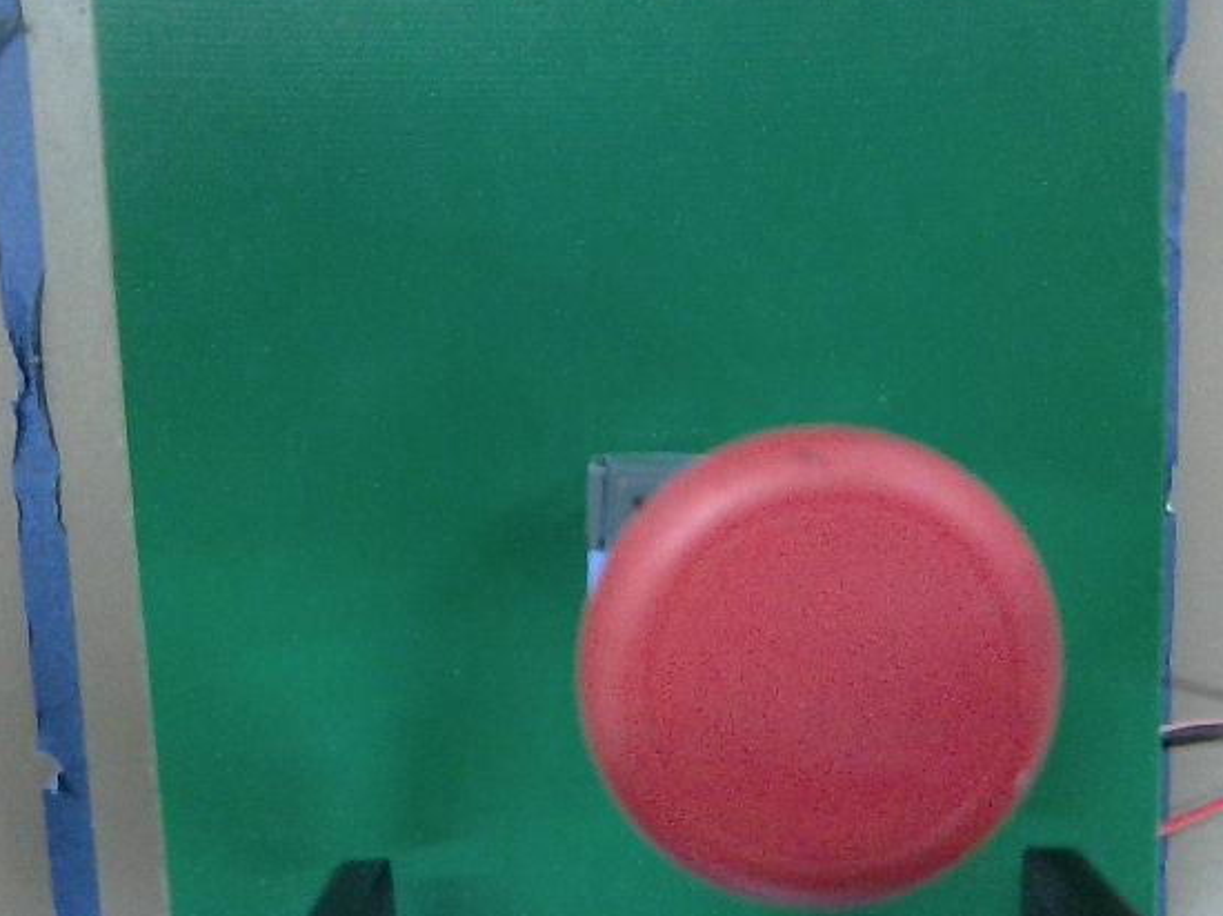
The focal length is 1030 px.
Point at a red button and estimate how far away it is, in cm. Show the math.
Position in the image: (821, 628)
Opposite edges: (725, 885), (920, 446)
Size in the image = sqrt((920 - 725)^2 + (885 - 446)^2) = 480 px
Actual size: about 6.3 cm
Depth = focal length * actual size / size in the image = 1030 * 6.3 / 480 = 13.5 cm
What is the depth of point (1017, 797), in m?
0.139
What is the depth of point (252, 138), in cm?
14.1
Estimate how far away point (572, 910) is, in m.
0.155
